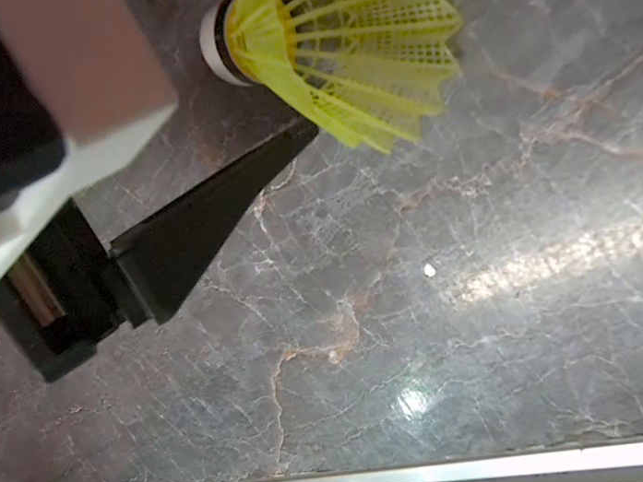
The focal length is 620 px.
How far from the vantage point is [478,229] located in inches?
8.00

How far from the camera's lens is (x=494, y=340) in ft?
0.714

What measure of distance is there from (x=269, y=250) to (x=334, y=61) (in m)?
0.090

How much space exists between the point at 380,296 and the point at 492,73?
9.3cm

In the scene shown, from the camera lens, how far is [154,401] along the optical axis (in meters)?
0.366

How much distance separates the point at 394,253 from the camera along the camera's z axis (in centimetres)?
22.7

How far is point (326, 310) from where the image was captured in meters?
0.258

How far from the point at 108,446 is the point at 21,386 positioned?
0.080 meters

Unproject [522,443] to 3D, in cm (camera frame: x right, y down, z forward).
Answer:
(7.9, 7.3, 23.0)

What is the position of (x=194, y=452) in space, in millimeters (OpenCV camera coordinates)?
(-72, 115, 367)

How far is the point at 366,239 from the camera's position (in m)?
0.231

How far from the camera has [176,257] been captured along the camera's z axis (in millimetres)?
174

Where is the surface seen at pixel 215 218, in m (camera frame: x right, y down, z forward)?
(-0.029, -0.005, 0.181)

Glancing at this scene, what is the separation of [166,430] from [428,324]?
20.6 cm

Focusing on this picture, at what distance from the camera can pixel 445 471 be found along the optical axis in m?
0.258

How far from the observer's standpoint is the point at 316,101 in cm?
19.0

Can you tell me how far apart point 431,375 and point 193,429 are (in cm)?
17.0
